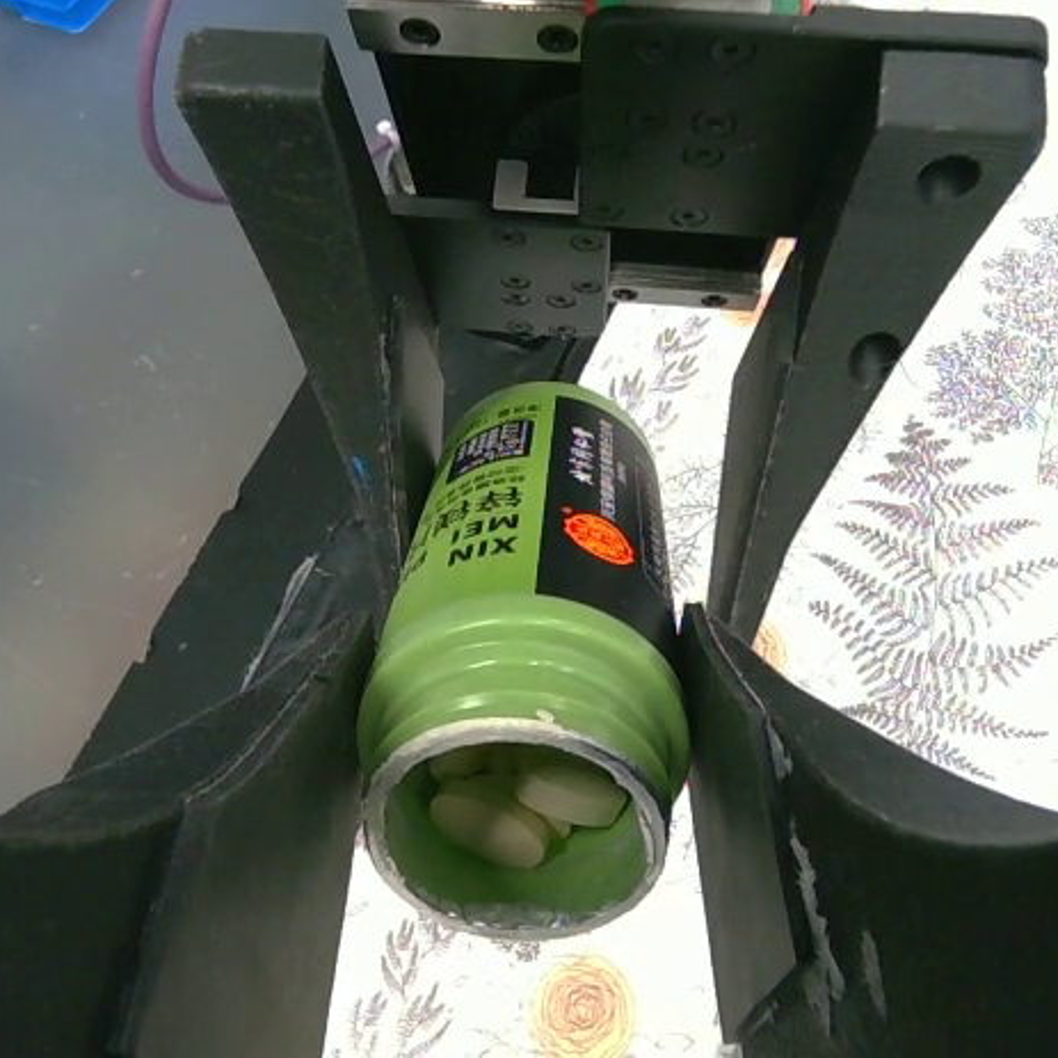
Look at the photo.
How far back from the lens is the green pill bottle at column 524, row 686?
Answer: 11.2 centimetres
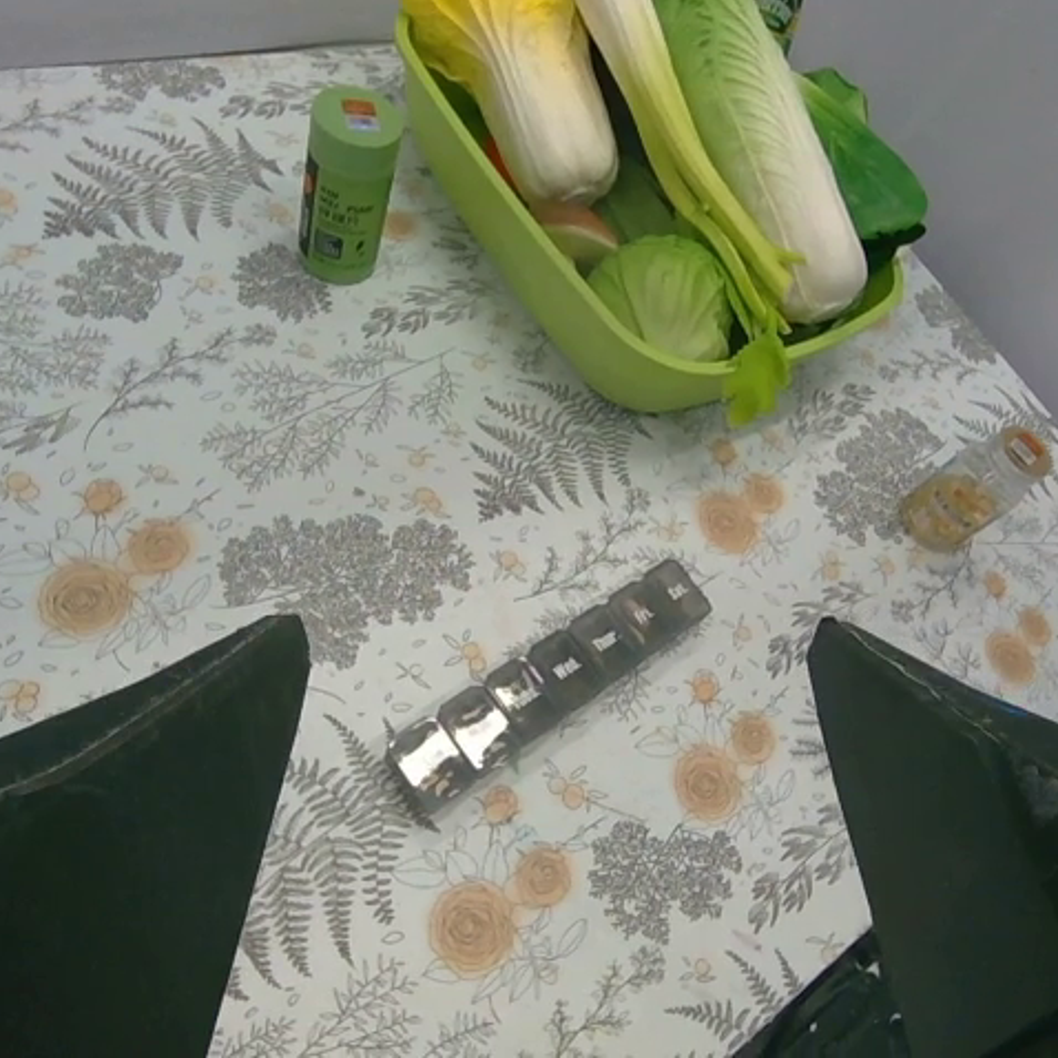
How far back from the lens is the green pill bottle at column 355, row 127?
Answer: 46.7 centimetres
